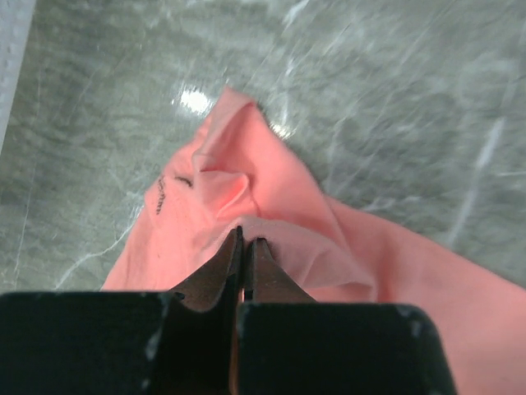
To set a cup down as far from the bare marble located at (397, 96) as possible, which side of the image should it go on, right or left? -> left
If a wipe transition reveals the image starting from the left edge, is the gripper revealed after or before the bare marble located at (397, 96)? -> before
